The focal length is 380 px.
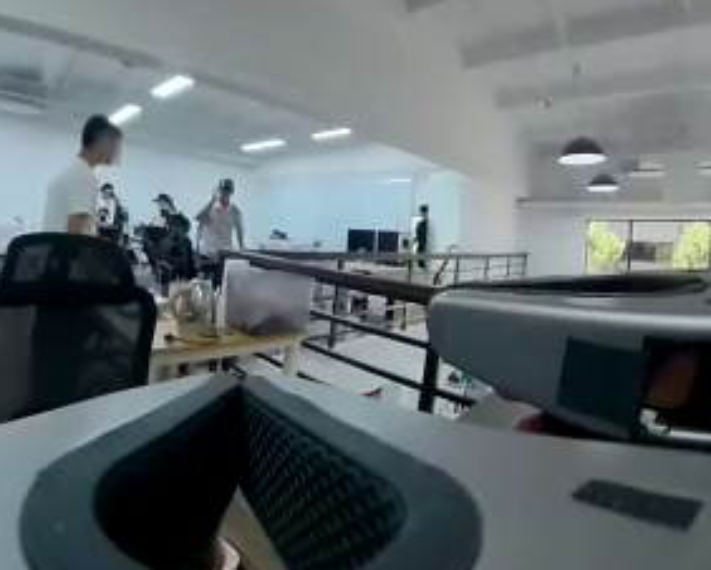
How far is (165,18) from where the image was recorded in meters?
1.73

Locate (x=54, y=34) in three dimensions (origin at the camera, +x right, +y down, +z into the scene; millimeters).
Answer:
(-1545, -1288, 1309)

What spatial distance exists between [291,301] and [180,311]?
480mm

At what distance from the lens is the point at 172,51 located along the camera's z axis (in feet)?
6.00

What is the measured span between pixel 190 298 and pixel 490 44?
5.17 m

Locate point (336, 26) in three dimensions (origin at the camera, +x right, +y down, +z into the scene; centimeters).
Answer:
(-5.6, -226.3, 294.9)

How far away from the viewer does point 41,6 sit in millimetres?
1164

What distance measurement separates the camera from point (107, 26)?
1.47 meters

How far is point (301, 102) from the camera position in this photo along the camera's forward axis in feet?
9.02

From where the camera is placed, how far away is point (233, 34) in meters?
2.14

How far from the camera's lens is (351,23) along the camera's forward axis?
122.64 inches

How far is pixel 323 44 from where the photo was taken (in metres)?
2.85

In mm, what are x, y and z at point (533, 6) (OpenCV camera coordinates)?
(2221, -2936, 3650)

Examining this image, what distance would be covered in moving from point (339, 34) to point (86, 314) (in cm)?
324.4

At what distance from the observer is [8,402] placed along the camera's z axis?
0.63 m
